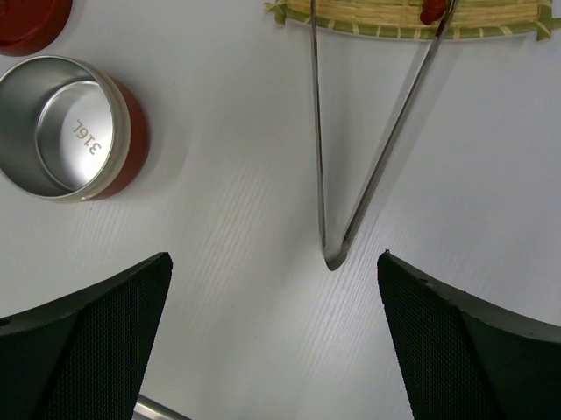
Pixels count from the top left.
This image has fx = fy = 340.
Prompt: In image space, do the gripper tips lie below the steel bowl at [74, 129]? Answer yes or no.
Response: Yes.

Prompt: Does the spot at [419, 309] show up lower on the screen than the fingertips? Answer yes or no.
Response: Yes.

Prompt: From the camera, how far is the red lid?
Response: The photo places the red lid at a depth of 12.1 in.

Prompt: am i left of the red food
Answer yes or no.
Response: Yes.

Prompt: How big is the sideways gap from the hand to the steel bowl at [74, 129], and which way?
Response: The left/right gap between the gripper fingers and the steel bowl at [74, 129] measures 7.3 in to the left.

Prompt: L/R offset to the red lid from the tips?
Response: I need to move sideways to line up with the red lid, and the move is 8.7 in to the left.

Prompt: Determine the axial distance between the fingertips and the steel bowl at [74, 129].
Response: Depth-wise, along the approach, the steel bowl at [74, 129] lies in front of the fingers by 7.1 in.

